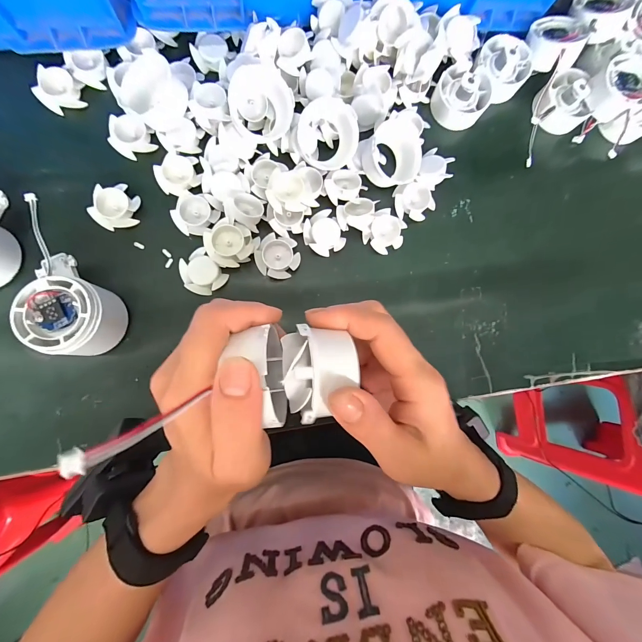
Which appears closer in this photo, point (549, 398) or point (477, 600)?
point (477, 600)

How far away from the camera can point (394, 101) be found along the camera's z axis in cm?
30.9

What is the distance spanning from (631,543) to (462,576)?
1420 millimetres

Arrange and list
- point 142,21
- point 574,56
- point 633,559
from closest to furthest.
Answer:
point 142,21 < point 574,56 < point 633,559

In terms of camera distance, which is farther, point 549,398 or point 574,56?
point 549,398

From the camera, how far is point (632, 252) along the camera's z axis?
1.111ft

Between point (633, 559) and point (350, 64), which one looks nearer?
point (350, 64)

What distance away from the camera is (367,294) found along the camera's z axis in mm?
299

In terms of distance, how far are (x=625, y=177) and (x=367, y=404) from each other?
1.379 ft

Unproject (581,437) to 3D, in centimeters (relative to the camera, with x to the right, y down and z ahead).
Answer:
(92.6, 41.5, 108.9)

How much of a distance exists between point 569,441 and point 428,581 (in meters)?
1.27

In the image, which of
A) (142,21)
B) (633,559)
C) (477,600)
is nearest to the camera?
(477,600)

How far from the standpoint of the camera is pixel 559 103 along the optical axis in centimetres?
31.5

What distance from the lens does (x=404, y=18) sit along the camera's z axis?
0.28 meters

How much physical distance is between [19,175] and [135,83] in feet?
0.43

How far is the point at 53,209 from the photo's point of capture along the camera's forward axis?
0.28m

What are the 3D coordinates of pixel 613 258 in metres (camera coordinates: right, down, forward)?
(0.318, -0.068, 0.333)

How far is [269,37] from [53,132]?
0.717 ft

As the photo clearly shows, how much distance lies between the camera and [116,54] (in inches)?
11.36

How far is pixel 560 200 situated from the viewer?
0.33 meters

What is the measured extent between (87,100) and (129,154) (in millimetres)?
69

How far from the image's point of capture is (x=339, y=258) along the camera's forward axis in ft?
0.98

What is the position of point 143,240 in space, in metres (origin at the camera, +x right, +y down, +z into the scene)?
(-0.166, -0.075, 0.286)
